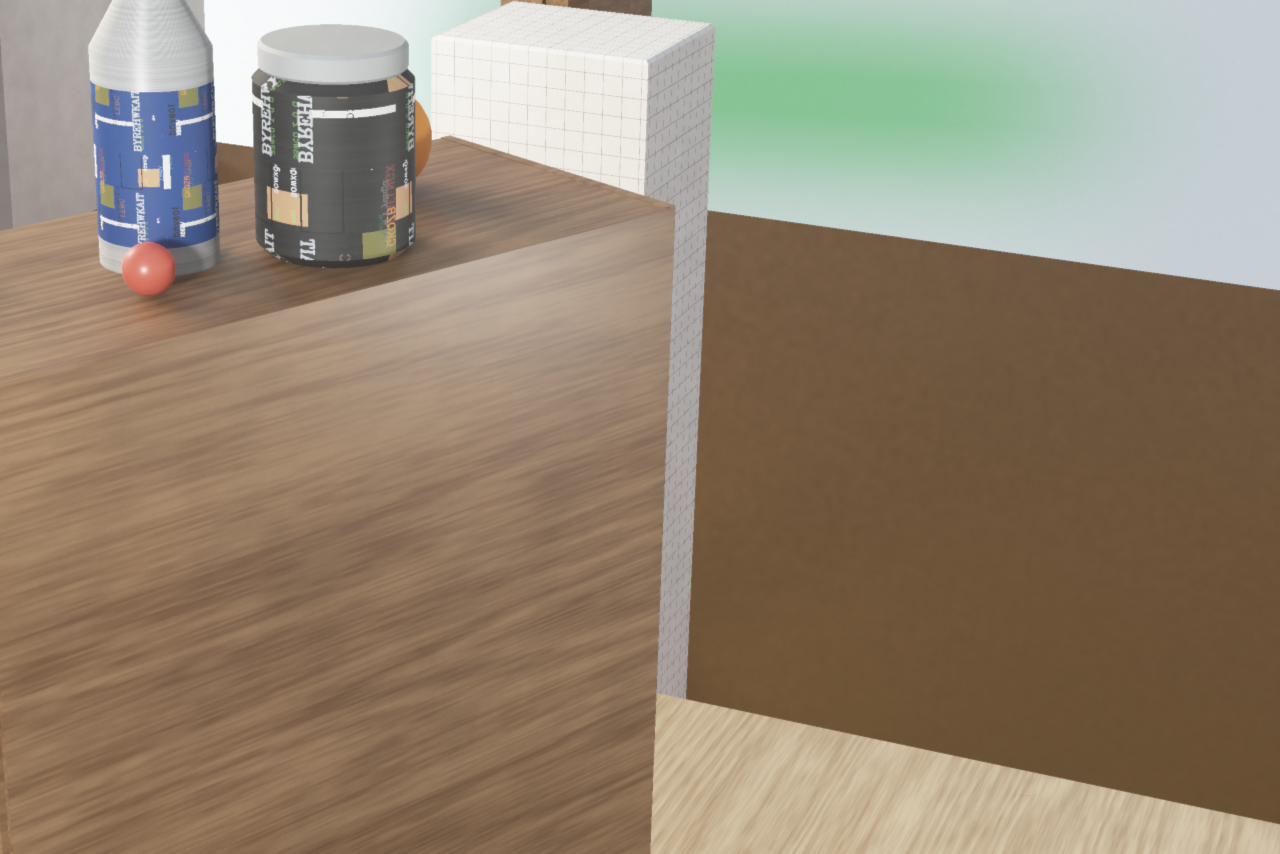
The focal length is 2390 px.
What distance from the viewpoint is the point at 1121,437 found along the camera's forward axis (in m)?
4.794

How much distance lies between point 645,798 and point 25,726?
0.481 metres

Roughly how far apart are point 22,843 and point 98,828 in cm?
4.4

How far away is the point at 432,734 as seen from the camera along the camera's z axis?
1353 mm

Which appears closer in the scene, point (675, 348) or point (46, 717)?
point (46, 717)

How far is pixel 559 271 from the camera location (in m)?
1.319

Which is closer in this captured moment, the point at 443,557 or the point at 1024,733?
the point at 443,557

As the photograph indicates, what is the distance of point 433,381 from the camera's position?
1.275 meters

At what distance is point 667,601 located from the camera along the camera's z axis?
291.8cm

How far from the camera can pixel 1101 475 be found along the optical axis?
4606 mm

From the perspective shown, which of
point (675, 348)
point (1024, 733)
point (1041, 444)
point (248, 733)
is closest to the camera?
point (248, 733)

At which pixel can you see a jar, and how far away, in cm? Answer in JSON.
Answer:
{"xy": [334, 145], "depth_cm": 122.0}

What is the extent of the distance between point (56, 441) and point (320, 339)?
0.510 feet

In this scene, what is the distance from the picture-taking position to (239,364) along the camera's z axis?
1177mm

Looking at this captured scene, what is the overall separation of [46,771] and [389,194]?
0.339m

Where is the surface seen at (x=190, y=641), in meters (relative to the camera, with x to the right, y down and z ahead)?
(-0.227, 0.108, 1.205)

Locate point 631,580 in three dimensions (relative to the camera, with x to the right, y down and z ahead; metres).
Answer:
(-0.005, 0.093, 1.440)

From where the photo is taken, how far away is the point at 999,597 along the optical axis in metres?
4.085
